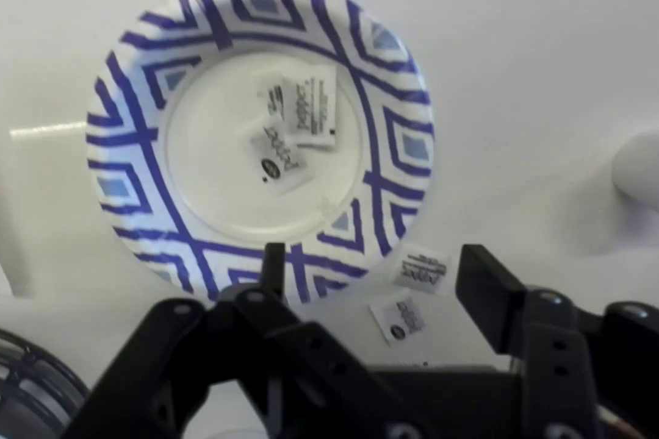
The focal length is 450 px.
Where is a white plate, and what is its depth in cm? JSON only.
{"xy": [192, 208], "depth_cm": 23.3}
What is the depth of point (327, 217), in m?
0.237
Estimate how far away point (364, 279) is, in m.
0.259
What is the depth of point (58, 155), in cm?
22.5
